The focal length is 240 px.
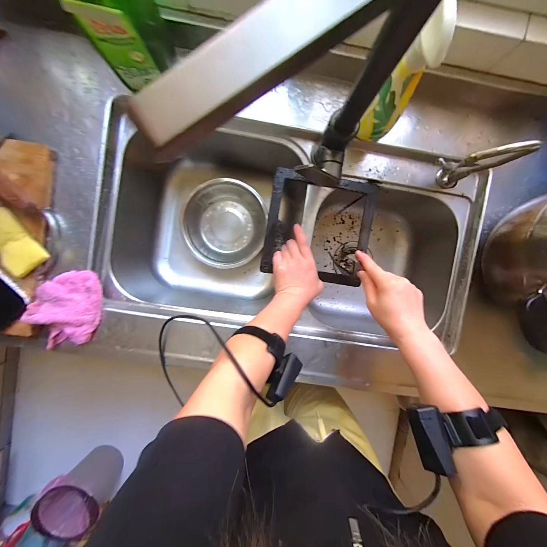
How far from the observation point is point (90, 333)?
17.04 inches

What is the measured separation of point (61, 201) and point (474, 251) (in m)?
0.779

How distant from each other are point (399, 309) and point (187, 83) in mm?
357

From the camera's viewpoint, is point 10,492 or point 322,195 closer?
point 322,195

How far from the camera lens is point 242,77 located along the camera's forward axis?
0.127 metres

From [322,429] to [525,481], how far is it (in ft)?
0.780

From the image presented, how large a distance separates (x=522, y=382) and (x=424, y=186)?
1.845 feet

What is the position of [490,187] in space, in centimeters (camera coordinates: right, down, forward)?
(41.7, -16.6, 45.7)

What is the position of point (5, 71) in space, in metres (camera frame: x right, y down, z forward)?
(-0.447, -0.336, 0.395)

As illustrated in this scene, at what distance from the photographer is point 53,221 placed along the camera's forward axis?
417 millimetres

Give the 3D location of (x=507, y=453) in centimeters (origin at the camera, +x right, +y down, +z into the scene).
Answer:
(26.3, 20.3, 26.7)

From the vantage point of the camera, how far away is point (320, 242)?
0.638 m

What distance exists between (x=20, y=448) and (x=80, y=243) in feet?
4.756

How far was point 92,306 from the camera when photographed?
0.421 metres

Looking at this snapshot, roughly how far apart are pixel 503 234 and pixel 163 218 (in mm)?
693

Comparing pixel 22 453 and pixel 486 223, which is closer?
pixel 486 223

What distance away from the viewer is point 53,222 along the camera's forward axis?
0.417 metres

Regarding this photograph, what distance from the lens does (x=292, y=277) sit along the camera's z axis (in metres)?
0.443

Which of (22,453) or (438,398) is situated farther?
(22,453)

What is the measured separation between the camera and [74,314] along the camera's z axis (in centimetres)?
41.2

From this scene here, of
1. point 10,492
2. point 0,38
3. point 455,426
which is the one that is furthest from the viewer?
point 10,492

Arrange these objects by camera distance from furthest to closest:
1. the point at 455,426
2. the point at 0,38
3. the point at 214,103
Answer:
the point at 0,38, the point at 455,426, the point at 214,103

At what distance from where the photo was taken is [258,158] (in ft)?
1.988
